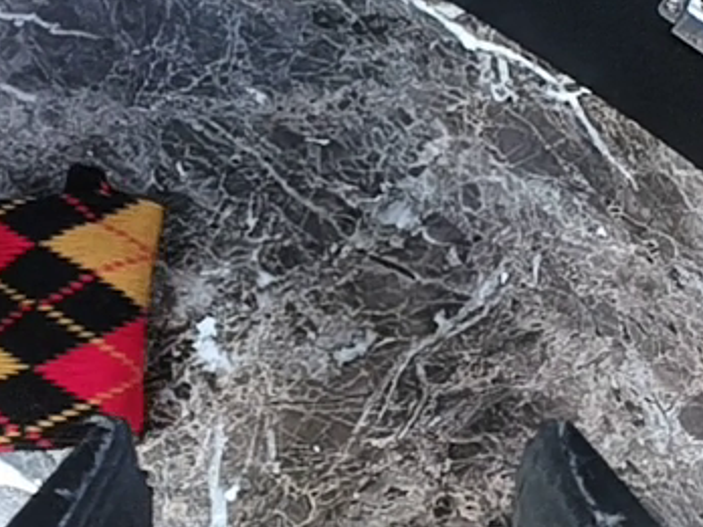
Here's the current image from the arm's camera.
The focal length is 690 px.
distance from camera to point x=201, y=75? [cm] 25.0 cm
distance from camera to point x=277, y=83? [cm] 25.3 cm
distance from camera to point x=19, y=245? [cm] 20.5 cm
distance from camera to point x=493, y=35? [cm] 27.1 cm
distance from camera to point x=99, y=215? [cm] 22.0 cm
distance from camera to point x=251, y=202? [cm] 23.7 cm
